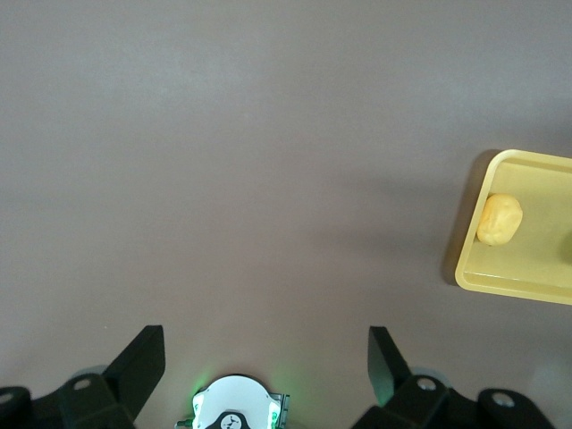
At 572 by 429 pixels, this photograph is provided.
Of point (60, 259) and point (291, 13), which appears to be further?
point (60, 259)

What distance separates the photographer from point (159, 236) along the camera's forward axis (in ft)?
2.131

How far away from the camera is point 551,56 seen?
55.8 centimetres

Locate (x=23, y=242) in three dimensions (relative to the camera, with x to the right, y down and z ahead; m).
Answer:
(-0.508, 0.047, 0.657)

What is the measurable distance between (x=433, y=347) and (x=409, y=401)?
2.278 ft

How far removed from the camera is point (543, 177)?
61.3 cm

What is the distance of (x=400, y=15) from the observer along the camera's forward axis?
544 mm

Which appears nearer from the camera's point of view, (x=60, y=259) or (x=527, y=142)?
(x=527, y=142)

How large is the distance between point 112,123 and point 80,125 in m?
0.056

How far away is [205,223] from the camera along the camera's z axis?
0.641m

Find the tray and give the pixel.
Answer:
[527, 281]

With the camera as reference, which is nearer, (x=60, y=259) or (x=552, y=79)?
(x=552, y=79)

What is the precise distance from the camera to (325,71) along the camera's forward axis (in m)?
0.568

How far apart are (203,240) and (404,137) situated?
40.7 centimetres

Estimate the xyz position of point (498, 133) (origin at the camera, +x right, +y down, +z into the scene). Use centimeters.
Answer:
(36.2, -14.6, 59.3)

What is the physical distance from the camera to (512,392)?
9.8 cm

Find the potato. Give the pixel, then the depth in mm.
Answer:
(499,219), 594 mm

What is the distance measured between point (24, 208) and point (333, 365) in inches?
26.60

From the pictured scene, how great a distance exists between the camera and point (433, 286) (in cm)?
67.0
